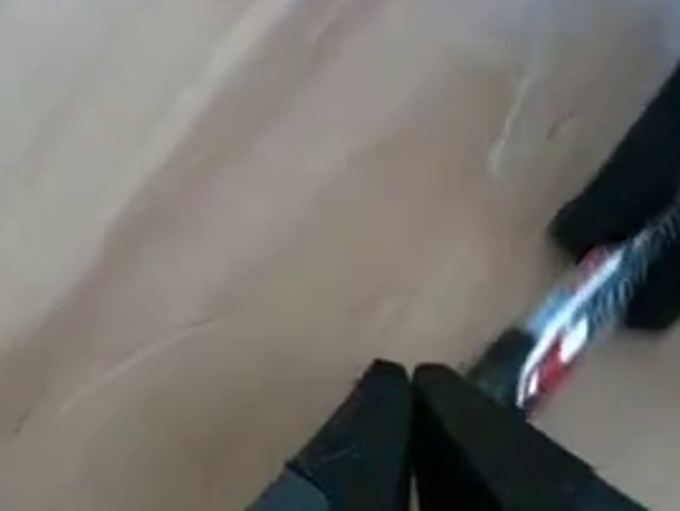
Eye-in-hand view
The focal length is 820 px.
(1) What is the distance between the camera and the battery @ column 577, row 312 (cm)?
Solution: The depth is 9.9cm.
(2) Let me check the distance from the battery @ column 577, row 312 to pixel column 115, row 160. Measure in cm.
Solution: About 6.1cm apart.
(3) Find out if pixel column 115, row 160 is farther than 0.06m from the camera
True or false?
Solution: True
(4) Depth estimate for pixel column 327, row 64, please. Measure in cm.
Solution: Its depth is about 10.9cm.
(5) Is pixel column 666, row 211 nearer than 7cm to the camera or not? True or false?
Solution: False
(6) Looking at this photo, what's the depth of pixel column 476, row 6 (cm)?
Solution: The depth is 11.3cm.
